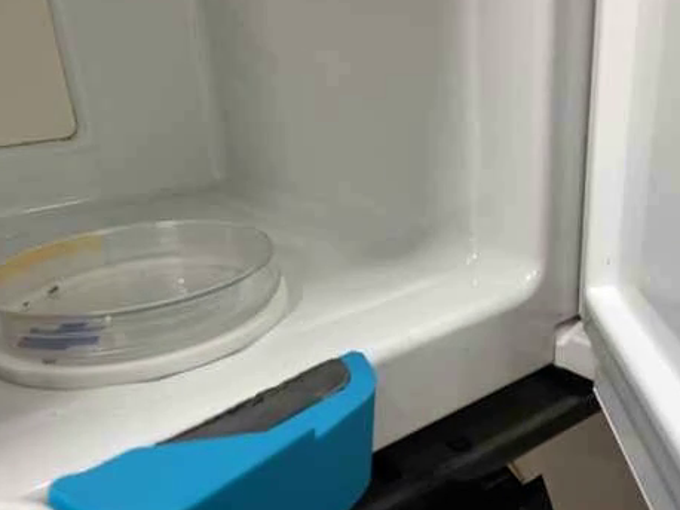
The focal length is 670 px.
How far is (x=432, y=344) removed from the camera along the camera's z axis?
0.626 ft

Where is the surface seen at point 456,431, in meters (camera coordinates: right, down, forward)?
(0.037, 0.056, 0.207)

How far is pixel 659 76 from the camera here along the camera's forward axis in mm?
164

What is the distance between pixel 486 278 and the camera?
218 millimetres

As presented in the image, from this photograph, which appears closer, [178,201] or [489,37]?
[489,37]

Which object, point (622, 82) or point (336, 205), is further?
point (336, 205)

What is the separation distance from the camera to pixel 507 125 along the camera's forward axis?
0.212 metres

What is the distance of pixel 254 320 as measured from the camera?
0.195 metres

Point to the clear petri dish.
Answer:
(135, 321)

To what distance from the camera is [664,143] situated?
0.532ft

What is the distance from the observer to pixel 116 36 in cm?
34.4

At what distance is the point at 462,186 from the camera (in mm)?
235

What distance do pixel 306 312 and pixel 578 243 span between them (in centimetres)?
9.1

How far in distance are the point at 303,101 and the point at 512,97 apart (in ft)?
0.405

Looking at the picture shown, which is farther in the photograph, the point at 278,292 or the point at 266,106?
the point at 266,106

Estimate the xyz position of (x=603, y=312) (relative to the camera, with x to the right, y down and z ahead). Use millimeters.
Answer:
(71, 16, 176)

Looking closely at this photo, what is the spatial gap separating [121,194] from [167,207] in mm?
33

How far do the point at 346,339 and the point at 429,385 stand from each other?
0.029m
